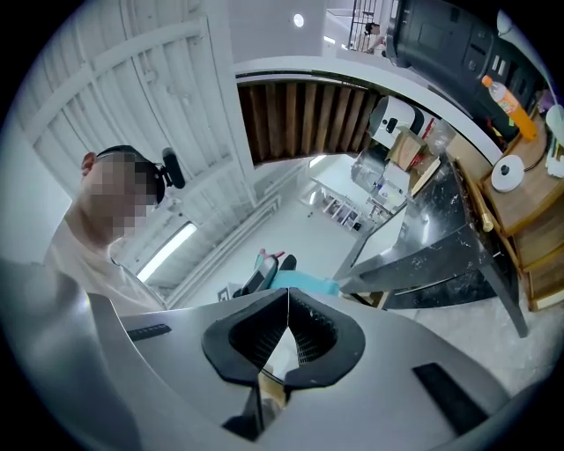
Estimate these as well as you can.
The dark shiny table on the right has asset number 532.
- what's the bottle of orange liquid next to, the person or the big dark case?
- the big dark case
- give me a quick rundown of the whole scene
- It's a tilted fisheye view of a bright indoor workspace with a white ribbed ceiling, with black gripper fingers at the bottom. A person with a blurred face and something dark strapped on their head is on the left. On the right are a dark shiny table, cluttered items, wooden furniture and a bottle of orange liquid.
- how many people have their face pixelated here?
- One person has a pixelated face.
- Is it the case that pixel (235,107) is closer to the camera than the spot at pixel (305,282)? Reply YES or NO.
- NO
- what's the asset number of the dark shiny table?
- The dark shiny table's asset number is 532.
